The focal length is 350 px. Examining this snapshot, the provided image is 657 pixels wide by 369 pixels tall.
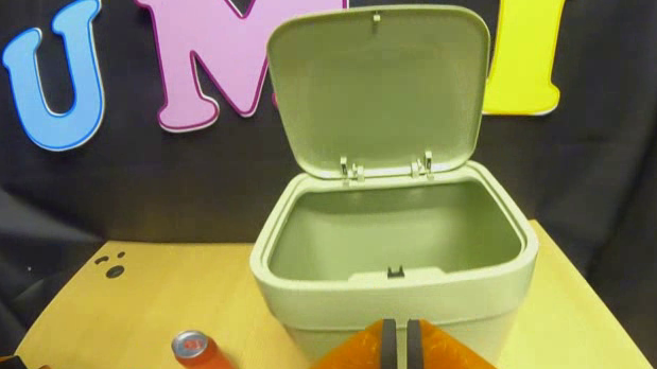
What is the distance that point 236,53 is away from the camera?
45.1cm

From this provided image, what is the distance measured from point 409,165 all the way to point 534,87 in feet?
0.938

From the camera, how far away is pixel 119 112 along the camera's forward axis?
1.692 feet

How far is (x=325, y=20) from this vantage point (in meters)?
0.259

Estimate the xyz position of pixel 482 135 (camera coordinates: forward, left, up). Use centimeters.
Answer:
(49.8, -24.3, 9.0)

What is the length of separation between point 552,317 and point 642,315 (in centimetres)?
37.4

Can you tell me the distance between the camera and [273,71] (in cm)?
29.3

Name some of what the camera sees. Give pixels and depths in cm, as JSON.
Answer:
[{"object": "pale green bin", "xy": [392, 285], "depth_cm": 17.9}, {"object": "can", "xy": [207, 363], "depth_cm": 34.5}]

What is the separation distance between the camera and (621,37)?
1.148 ft

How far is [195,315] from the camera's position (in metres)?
0.553

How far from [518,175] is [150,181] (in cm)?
70.4

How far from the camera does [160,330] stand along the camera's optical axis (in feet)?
1.702

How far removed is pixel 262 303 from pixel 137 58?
0.512 meters

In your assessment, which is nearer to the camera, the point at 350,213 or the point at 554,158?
the point at 350,213

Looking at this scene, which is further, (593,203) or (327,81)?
(593,203)

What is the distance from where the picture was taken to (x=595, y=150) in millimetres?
486

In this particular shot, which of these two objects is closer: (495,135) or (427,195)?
(427,195)

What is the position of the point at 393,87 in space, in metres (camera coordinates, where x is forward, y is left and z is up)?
(0.296, -0.057, 0.101)
